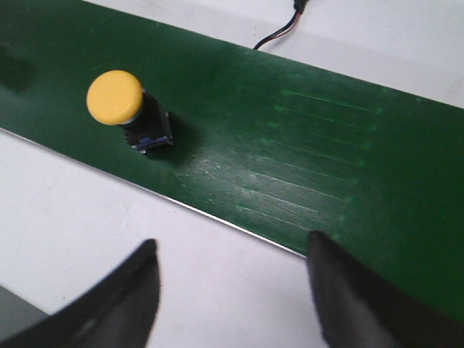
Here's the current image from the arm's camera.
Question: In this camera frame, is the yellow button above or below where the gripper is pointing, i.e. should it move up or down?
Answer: Up

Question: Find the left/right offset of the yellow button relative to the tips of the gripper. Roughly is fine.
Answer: 8 cm to the left

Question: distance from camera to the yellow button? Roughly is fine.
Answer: About 23 cm

